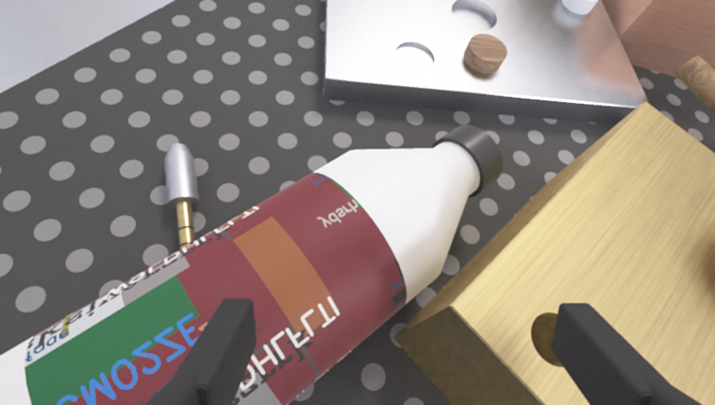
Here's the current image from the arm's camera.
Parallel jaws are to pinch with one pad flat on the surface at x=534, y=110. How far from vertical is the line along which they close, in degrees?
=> 90
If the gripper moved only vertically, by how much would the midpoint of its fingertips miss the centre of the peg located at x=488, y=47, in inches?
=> 7.0
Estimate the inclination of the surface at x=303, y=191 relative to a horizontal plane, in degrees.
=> 36
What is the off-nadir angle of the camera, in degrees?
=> 28
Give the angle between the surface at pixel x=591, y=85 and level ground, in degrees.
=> 0
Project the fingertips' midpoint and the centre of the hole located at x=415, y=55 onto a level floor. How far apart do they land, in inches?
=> 6.4
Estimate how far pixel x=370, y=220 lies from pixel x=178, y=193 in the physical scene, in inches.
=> 3.7
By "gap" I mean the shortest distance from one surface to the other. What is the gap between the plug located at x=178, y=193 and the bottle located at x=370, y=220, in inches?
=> 0.4
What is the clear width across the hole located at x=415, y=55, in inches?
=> 0.9
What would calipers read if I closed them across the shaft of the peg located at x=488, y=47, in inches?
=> 0.9
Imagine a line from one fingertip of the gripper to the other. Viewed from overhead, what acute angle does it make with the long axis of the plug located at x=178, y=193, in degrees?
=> 73
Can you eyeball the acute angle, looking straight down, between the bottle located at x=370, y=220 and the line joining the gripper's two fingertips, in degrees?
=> 40
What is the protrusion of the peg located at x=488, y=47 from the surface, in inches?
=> 0.3
